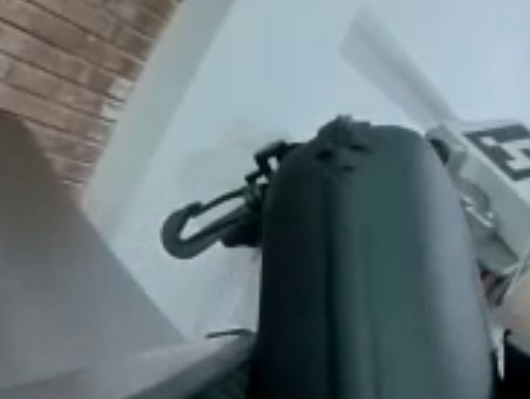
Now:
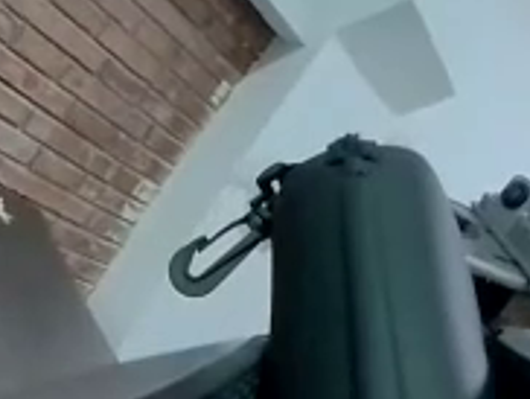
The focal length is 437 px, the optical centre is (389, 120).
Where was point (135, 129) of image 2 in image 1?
[103, 30]
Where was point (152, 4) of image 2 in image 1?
out of view
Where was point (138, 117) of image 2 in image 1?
[104, 18]
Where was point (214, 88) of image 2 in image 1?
out of view
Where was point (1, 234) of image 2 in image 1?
out of view
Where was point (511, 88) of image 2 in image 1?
out of view
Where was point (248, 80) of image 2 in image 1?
out of view
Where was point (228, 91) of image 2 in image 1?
out of view
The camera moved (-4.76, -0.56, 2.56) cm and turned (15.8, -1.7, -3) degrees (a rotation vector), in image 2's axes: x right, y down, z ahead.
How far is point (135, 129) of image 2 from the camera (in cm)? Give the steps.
Same point in image 1: (103, 30)
Lens distortion: too large to triangulate
Estimated depth ~ 91.9 cm
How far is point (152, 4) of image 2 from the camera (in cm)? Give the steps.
Same point in image 1: out of view, so can't triangulate
Estimated depth ~ 87.3 cm
